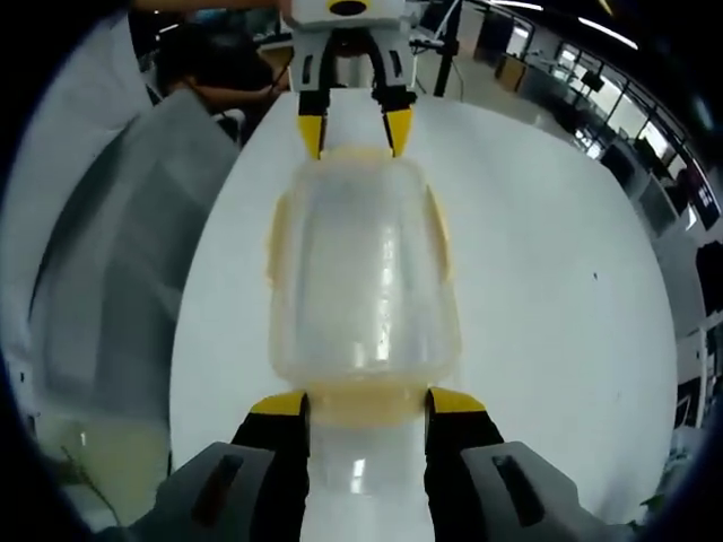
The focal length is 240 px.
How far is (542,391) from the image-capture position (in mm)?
191

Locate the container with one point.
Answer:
(363, 271)

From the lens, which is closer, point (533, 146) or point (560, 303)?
point (560, 303)

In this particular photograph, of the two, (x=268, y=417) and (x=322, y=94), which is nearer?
(x=268, y=417)

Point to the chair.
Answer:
(112, 259)

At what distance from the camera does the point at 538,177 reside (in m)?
0.348

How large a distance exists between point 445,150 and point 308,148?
26.6 centimetres

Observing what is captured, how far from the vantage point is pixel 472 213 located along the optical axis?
0.285 metres

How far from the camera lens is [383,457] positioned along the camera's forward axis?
0.549ft

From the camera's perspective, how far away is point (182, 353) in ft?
0.631

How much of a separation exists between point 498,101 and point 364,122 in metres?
3.538

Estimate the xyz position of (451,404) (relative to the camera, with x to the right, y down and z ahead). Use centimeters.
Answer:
(3.7, 5.4, 8.7)

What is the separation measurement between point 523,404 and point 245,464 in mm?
259

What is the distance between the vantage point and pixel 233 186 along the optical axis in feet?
0.946

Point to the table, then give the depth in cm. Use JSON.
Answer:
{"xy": [541, 259], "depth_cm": 26.4}

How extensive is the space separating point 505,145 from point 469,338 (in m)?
0.427

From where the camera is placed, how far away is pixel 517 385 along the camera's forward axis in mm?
196

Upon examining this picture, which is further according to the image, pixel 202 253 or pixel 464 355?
pixel 202 253

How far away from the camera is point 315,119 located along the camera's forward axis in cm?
16.3

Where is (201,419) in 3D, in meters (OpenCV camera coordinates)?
(-0.166, 0.144, 0.167)
